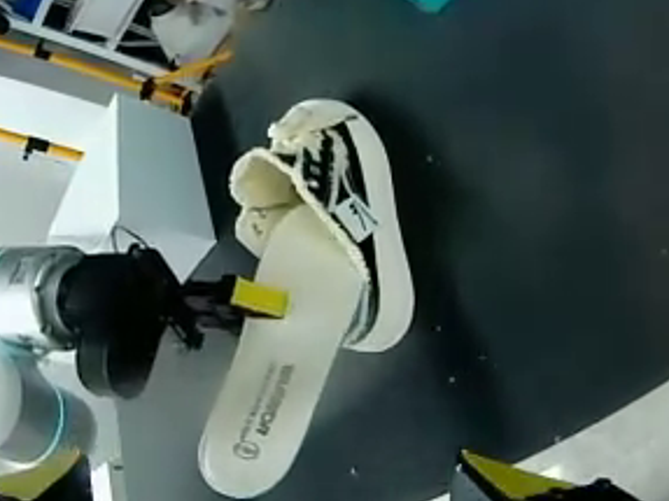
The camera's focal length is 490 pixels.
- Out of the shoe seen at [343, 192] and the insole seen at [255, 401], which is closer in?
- Of the shoe seen at [343, 192] and the insole seen at [255, 401], the lower depth value goes to the insole.
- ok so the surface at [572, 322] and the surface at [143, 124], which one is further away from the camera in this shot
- In this photo, of the surface at [572, 322] and the surface at [143, 124], the more distant one is the surface at [143, 124].
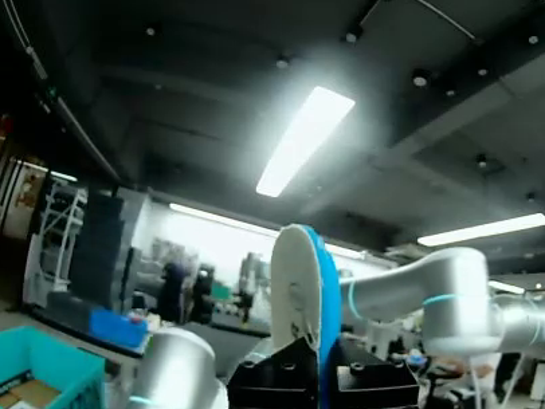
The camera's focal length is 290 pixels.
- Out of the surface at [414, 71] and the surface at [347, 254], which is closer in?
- Of the surface at [414, 71] and the surface at [347, 254], the lower depth value goes to the surface at [414, 71].
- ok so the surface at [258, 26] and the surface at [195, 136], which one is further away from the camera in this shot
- In this photo, of the surface at [258, 26] and the surface at [195, 136], the more distant one is the surface at [195, 136].
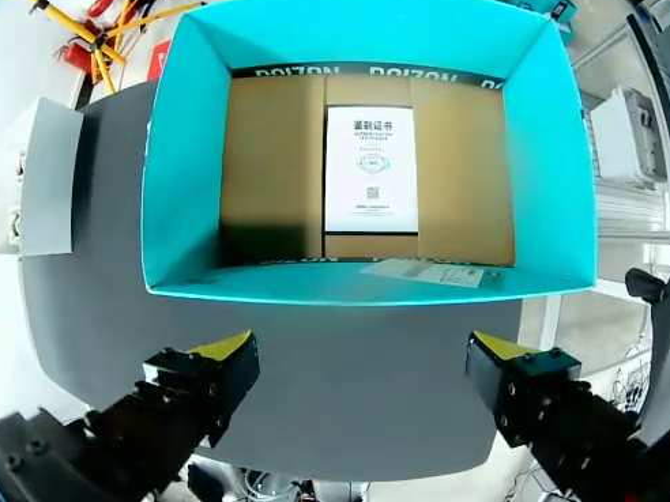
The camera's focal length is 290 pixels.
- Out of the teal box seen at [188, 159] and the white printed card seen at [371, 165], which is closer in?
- Of the teal box seen at [188, 159] and the white printed card seen at [371, 165], the lower depth value goes to the teal box.
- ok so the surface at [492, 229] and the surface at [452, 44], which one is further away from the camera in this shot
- In this photo, of the surface at [492, 229] and the surface at [452, 44], the more distant one is the surface at [492, 229].
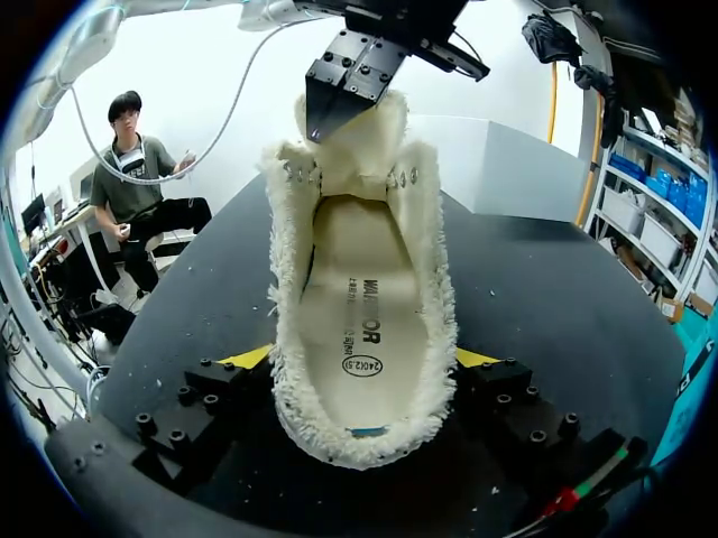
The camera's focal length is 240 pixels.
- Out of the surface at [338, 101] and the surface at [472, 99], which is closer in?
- Of the surface at [338, 101] and the surface at [472, 99], the lower depth value goes to the surface at [338, 101].
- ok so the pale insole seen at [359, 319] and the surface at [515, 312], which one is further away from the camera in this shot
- In this photo, of the pale insole seen at [359, 319] and the surface at [515, 312], the more distant one is the surface at [515, 312].
